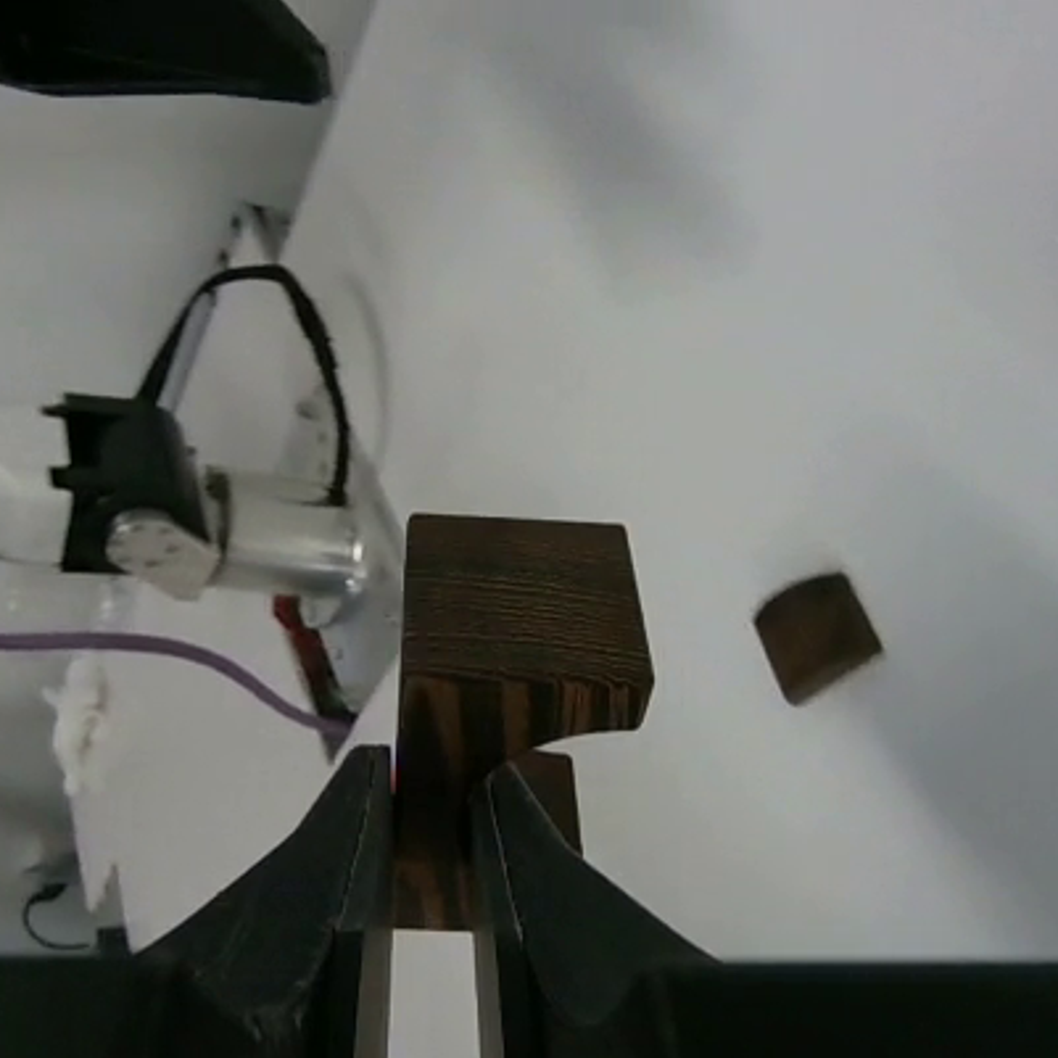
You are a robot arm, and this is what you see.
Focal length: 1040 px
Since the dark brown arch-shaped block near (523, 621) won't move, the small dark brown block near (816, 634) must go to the left in the image to meet it.
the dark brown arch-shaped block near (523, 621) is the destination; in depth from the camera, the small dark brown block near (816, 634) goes closer
